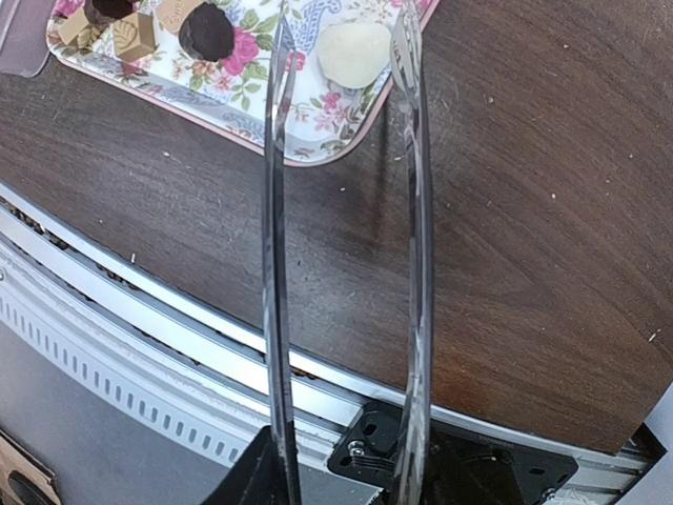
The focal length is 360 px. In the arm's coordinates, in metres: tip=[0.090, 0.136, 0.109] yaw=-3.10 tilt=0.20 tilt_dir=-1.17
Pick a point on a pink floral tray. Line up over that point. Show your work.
Pink floral tray: pixel (221, 95)
Spot straight below the gripper: (359, 306)
Error right in the picture ≈ -0.067 m
Error up in the picture ≈ 0.115 m
Picture right, in the arm's axes = (cos(yaw), sin(yaw)) = (cos(-3.10), sin(-3.10)) = (-0.999, -0.042)
Picture up, in the arm's axes = (-sin(yaw), cos(yaw)) = (0.042, -0.999)
Move = error right * picture right + error up * picture up = -0.067 * (-0.999, -0.042) + 0.115 * (0.042, -0.999) = (0.072, -0.112) m
Target = tip + move = (0.090, 0.136) + (0.072, -0.112) = (0.162, 0.024) m
Length of the move = sqrt(0.072^2 + (-0.112)^2) = 0.133 m
Lined up before the move (within 0.02 m)? 0.133 >= 0.02, so no
